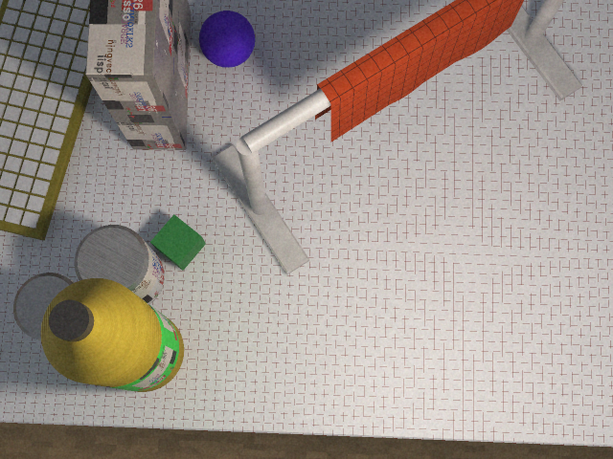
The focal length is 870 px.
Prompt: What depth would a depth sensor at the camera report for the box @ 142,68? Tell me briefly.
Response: In this image, the depth of the box @ 142,68 is roughly 77.8 cm.

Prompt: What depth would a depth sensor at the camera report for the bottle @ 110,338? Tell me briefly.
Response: In this image, the depth of the bottle @ 110,338 is roughly 68.2 cm.

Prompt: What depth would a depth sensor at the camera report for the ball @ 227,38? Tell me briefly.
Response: In this image, the depth of the ball @ 227,38 is roughly 96.0 cm.

